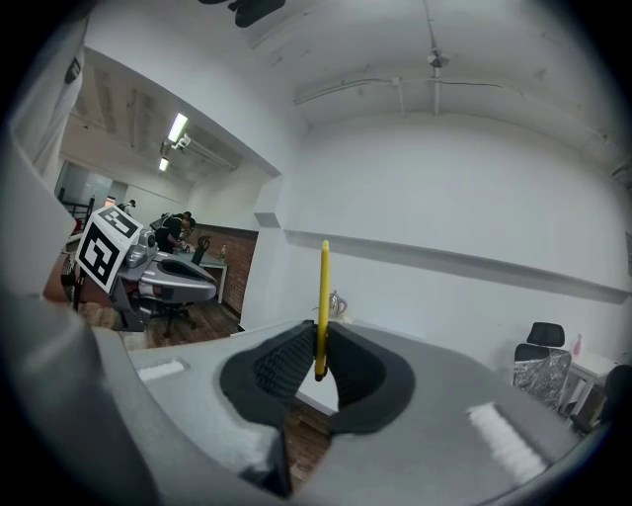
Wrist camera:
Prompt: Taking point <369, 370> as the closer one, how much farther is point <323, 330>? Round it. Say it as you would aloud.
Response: four centimetres

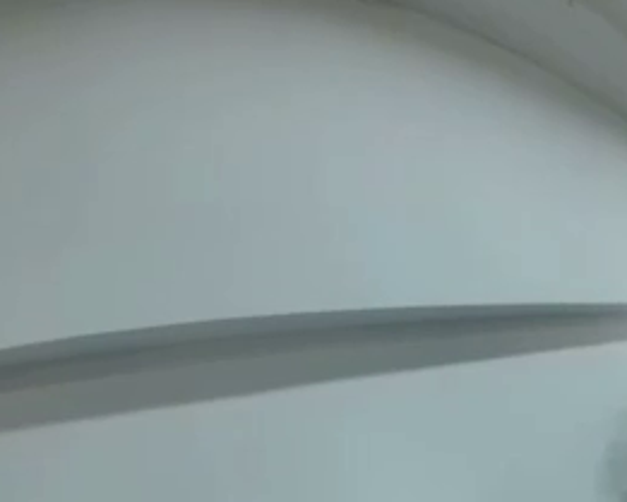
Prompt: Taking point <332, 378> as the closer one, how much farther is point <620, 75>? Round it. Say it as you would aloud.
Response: eighty-eight centimetres

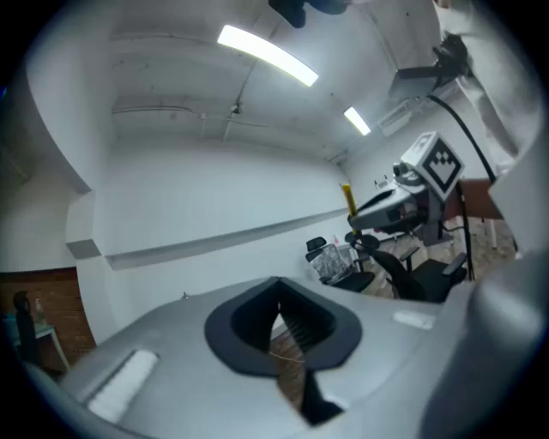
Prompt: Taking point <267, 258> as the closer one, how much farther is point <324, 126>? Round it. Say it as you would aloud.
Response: sixty-two centimetres

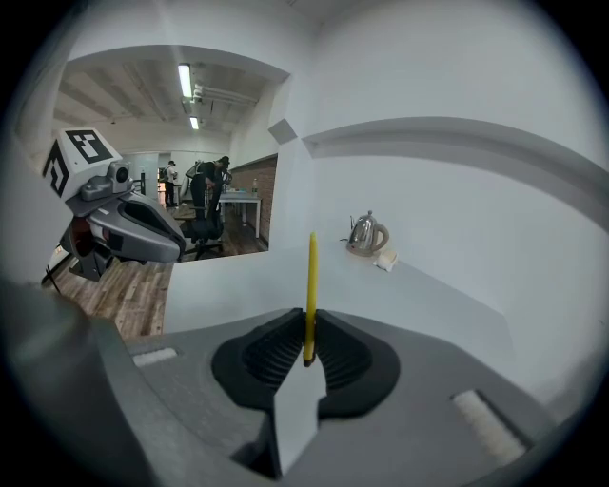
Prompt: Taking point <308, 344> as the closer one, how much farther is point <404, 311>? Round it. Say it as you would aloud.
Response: twenty-five centimetres

